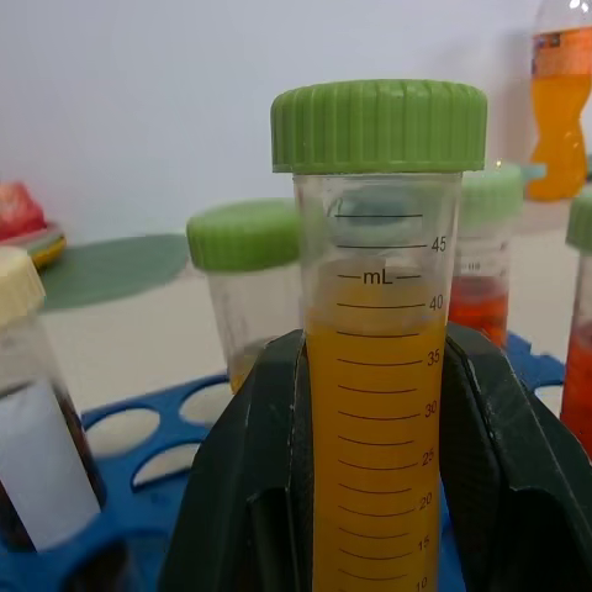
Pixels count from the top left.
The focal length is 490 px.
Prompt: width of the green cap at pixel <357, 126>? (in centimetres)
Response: Just about 1.2 cm.

